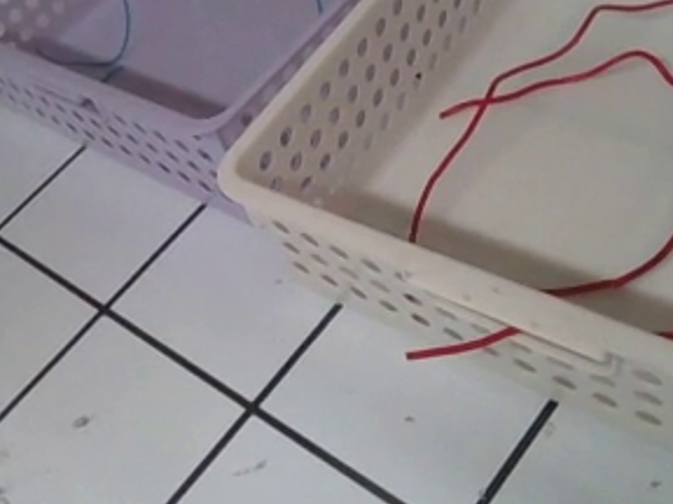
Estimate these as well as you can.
Using depth, how far is the spot at (136, 134) from the spot at (662, 176), in centimeters? Number only.
24
Compute the depth of the spot at (625, 31) in camera coordinates. Give it in centimeters. Number only.
48
quick q: the spot at (662, 176) farther from cam than the spot at (461, 453)? Write 1 for yes and 0 for no.
1
Please tell me the depth of the spot at (496, 52) as seen from the camera. Give it in centimeters. Number only.
48
